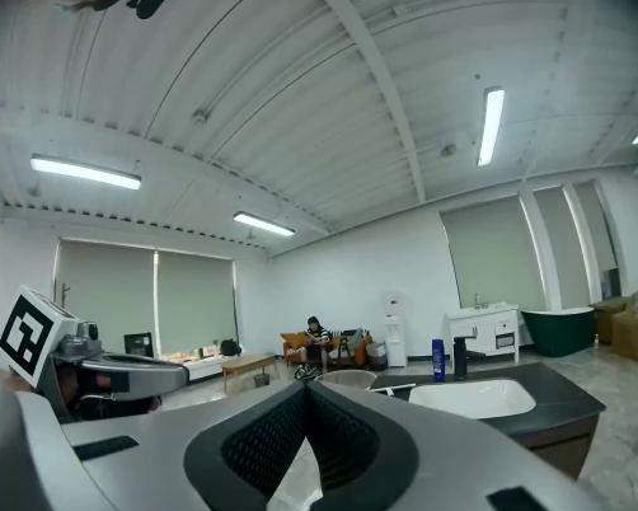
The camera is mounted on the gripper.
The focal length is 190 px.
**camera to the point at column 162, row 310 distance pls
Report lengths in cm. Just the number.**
262.1

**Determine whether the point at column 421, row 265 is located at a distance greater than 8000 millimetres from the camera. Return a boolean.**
False

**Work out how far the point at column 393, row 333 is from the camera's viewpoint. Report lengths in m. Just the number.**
2.803

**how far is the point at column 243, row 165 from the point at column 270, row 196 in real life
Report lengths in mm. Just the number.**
630

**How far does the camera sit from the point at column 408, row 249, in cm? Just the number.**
324.1

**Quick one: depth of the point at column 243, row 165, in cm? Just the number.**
206.2

